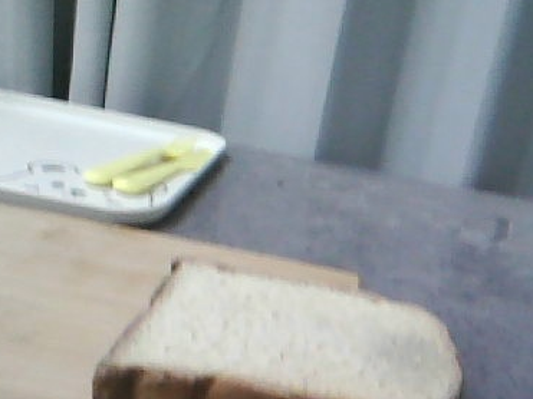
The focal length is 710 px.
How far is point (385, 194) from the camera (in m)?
0.666
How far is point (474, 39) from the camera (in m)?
0.702
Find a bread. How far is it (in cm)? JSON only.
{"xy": [237, 348], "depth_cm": 28.0}
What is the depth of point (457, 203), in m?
0.684
